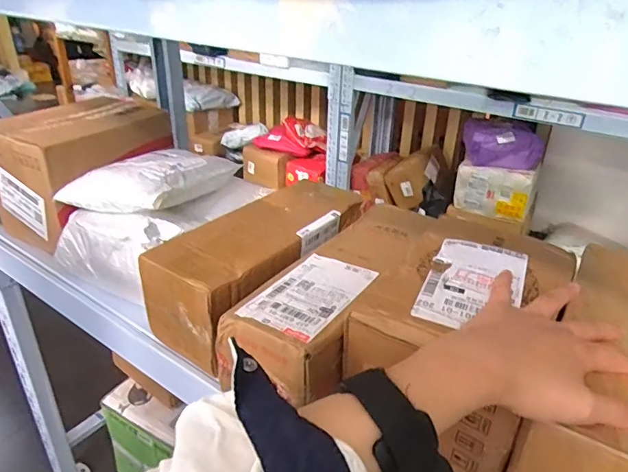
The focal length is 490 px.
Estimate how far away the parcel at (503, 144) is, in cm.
173.2
